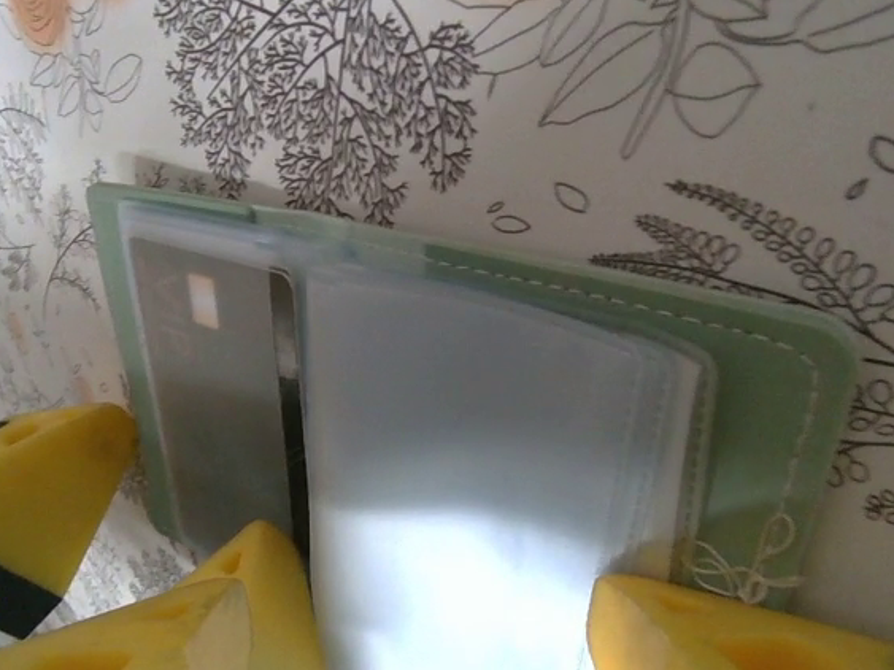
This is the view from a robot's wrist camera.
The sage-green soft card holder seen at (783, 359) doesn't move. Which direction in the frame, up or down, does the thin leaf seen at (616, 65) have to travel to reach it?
down
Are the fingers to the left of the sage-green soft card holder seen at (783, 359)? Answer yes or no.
yes
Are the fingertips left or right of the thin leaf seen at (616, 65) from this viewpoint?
left
